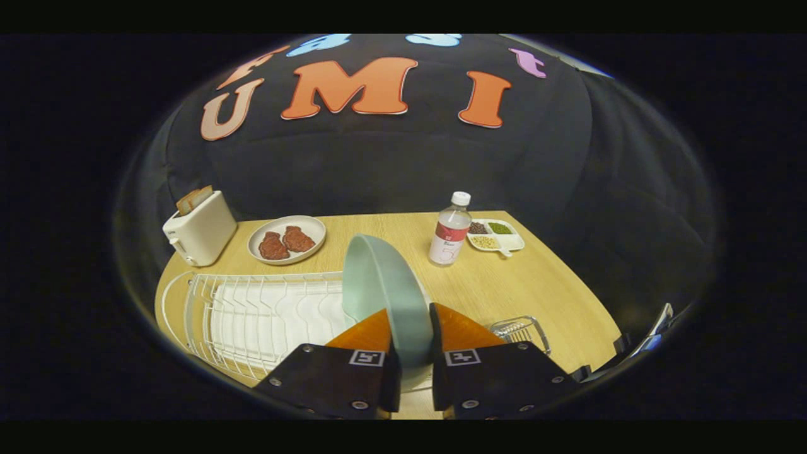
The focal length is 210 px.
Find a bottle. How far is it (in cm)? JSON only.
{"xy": [455, 218], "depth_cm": 35.1}
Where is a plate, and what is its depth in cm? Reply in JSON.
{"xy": [309, 224], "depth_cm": 51.4}
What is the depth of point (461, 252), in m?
0.49
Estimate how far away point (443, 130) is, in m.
0.51
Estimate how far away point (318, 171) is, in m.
0.53
